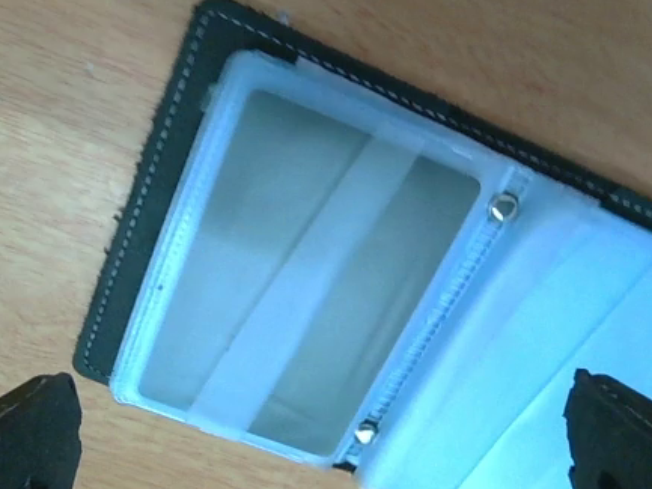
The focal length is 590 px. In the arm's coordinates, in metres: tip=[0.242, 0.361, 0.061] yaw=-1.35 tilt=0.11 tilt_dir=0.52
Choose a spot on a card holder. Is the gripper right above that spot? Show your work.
Card holder: pixel (324, 276)
Going straight down, the gripper lands at: (329, 270)
Error right in the picture ≈ -0.001 m
Error up in the picture ≈ -0.001 m
Picture right, in the arm's axes = (cos(yaw), sin(yaw)) = (cos(-1.35), sin(-1.35)) = (0.219, -0.976)
Picture up, in the arm's axes = (-sin(yaw), cos(yaw)) = (0.976, 0.219)
Move = error right × picture right + error up × picture up = -0.001 × (0.219, -0.976) + (-0.001) × (0.976, 0.219) = (-0.001, 0.001) m
Goal = tip + move = (0.242, 0.361) + (-0.001, 0.001) = (0.241, 0.362) m
Length of the move = √((-0.001)² + 0.001²) = 0.001 m
Lined up (within 0.02 m)? 0.001 < 0.02, so yes
